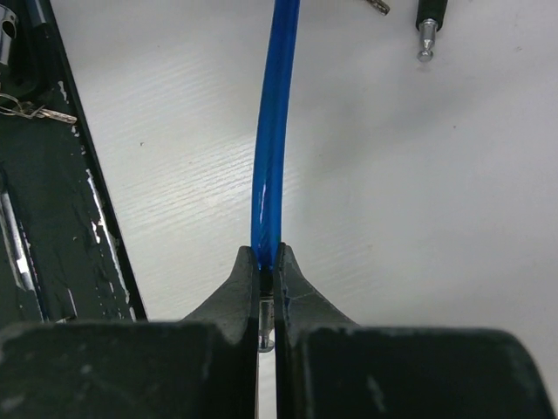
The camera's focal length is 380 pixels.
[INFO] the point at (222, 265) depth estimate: 9.6 in
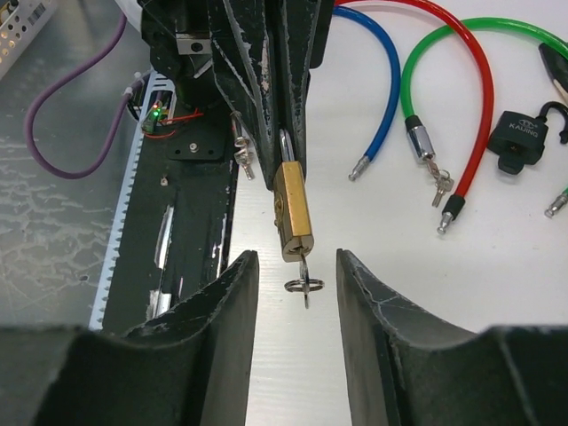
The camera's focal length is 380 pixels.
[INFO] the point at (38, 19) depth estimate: 22.1 in
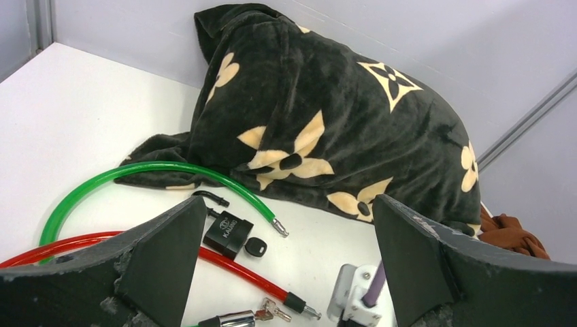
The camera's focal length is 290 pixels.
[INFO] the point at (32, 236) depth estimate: 11.8 in
